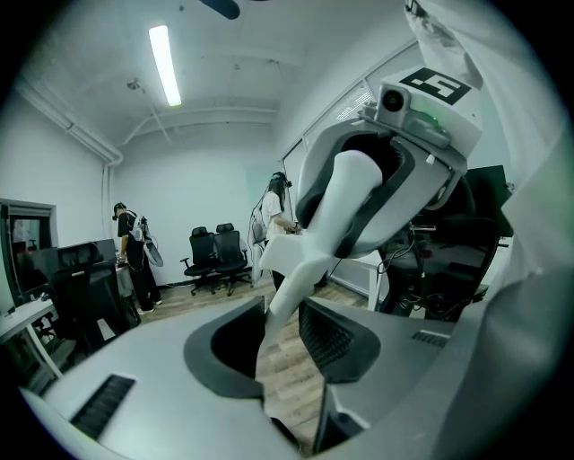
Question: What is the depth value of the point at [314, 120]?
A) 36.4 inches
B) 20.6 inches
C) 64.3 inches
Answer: C) 64.3 inches

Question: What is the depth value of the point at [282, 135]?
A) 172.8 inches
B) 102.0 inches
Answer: B) 102.0 inches

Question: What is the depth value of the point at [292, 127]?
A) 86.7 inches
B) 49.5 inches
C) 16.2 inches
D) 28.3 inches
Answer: A) 86.7 inches

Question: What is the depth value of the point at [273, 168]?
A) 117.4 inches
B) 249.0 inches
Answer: A) 117.4 inches

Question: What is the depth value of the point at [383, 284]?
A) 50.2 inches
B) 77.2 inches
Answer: A) 50.2 inches

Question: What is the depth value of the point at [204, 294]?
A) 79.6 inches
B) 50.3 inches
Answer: A) 79.6 inches

